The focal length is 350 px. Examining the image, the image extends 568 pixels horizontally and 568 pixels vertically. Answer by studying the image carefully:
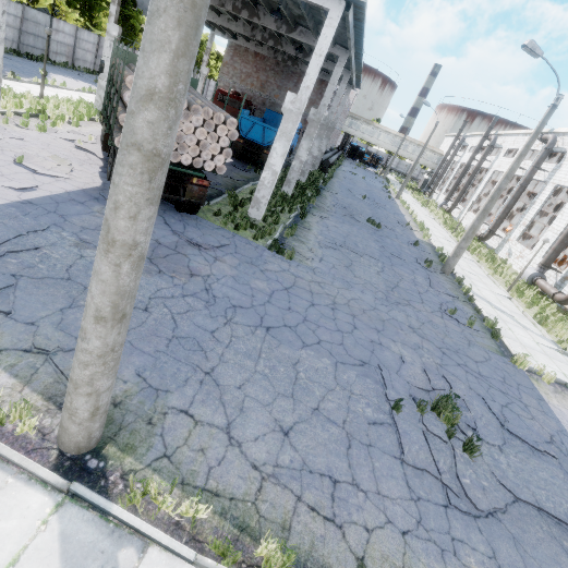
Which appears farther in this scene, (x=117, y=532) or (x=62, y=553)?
(x=117, y=532)

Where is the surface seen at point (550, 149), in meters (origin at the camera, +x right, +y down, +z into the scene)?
(21.70, -11.08, 28.60)

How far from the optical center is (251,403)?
5.86m

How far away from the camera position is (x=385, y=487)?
557 centimetres

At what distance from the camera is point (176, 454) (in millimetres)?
4648

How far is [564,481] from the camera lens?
7.49 m

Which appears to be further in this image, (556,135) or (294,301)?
(556,135)

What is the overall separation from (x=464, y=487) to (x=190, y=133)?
9.99 metres

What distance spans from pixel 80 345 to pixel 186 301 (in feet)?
13.4

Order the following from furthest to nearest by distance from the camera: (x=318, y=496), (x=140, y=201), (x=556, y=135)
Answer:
(x=556, y=135)
(x=318, y=496)
(x=140, y=201)

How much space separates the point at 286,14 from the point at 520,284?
20069mm

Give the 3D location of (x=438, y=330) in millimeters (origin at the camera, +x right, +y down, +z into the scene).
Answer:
(4953, 1453, 11569)

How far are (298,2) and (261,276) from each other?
39.5 feet

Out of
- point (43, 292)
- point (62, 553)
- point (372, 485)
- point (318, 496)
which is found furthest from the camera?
point (43, 292)

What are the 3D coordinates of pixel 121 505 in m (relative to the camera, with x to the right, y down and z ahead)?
(-1.73, 2.33, 3.83)

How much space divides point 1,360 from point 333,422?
5118mm

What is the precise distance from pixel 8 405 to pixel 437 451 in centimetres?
676

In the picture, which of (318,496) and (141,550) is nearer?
(141,550)

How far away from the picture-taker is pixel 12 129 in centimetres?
1214

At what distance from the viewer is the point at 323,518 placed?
15.6ft

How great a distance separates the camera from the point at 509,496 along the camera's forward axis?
649cm

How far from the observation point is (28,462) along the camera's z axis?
3755 millimetres

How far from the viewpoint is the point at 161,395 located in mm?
5295
